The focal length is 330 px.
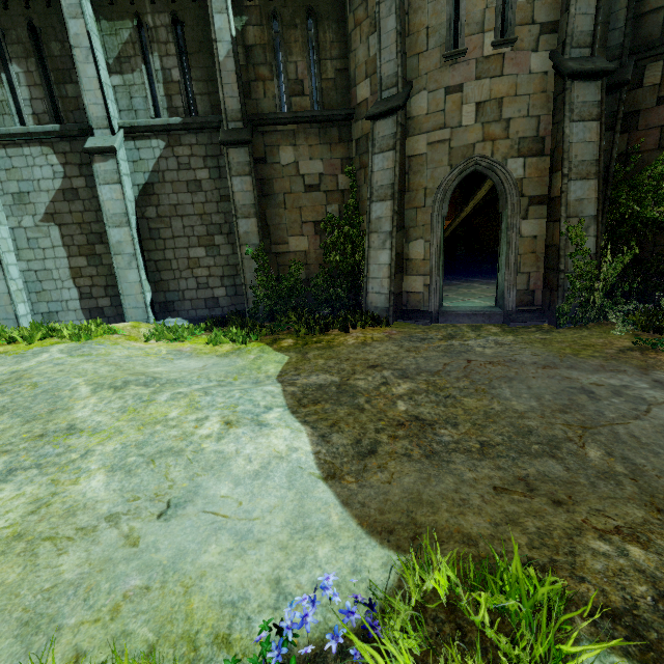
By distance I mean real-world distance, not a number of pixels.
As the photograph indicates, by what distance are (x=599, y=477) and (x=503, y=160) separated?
24.1 ft

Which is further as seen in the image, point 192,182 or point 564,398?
point 192,182

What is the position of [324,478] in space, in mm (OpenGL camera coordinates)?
(-76, -1434, -3242)

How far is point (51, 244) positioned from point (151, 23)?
22.1ft

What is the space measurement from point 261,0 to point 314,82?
3.84 m

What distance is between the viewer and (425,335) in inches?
317

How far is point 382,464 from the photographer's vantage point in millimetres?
3406

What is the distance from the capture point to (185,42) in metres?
9.05

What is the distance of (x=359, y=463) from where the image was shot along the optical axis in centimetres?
346

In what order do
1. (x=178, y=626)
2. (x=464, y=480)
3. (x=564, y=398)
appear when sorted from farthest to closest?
(x=564, y=398) > (x=464, y=480) > (x=178, y=626)

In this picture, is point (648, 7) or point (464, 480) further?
point (648, 7)

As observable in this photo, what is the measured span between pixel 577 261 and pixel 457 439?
6.19 m

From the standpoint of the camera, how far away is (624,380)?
4.93 metres

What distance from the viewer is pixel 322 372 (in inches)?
237

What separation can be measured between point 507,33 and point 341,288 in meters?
7.14

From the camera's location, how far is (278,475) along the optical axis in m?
3.23

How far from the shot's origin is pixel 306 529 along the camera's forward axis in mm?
2721

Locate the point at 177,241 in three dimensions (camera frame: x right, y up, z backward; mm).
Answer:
(-4699, 2769, -10125)

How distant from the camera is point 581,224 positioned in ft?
24.2

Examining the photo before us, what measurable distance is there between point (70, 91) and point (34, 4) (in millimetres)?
1984

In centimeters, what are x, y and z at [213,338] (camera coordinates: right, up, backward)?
(-290, -16, -812)

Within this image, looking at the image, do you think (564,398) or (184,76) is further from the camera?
(184,76)

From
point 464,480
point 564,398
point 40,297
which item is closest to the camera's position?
point 464,480
